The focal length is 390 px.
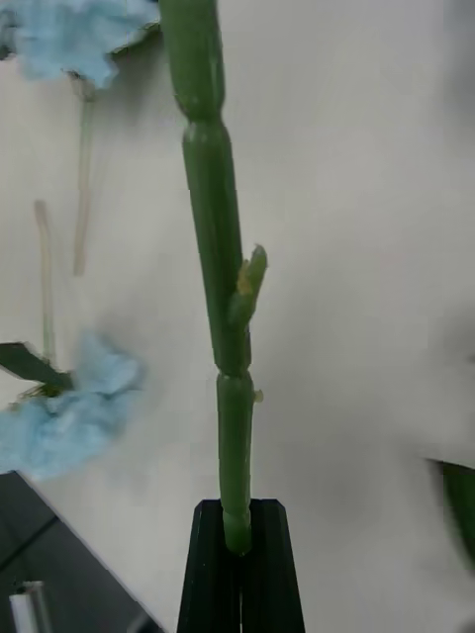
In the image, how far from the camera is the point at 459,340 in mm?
215

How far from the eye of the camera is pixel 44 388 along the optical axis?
1.181ft

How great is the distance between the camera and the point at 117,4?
0.937ft

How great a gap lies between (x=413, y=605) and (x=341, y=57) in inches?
13.62

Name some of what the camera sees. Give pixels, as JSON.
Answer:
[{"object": "stem", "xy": [219, 247]}]

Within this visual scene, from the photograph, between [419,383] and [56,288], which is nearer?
[419,383]

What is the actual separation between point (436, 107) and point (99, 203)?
0.314 m

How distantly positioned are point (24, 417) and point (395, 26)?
393 mm

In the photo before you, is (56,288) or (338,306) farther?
(56,288)

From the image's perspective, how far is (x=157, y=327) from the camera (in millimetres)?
357

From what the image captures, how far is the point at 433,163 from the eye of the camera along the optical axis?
0.219 meters

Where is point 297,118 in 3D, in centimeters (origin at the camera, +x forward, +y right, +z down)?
(26.8, 4.5, -13.9)

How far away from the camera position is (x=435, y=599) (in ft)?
0.744

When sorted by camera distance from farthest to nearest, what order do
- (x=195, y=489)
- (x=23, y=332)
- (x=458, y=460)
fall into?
(x=23, y=332) > (x=195, y=489) > (x=458, y=460)

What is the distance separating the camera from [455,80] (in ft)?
0.694

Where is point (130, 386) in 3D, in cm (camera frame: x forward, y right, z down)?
(36.4, -9.6, 6.4)

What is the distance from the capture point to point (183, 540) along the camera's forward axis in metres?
0.348

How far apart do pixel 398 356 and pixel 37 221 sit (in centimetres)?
44.4
